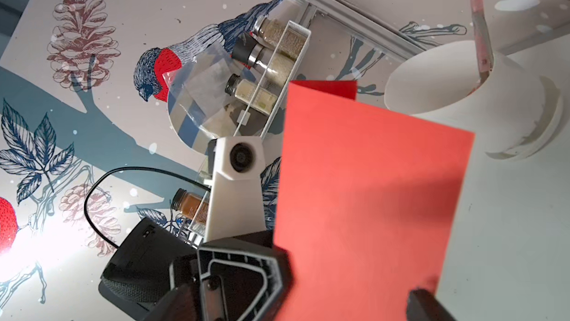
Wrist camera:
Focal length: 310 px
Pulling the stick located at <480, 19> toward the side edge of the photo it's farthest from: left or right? Left.
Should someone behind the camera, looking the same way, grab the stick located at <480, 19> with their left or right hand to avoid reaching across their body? Right.
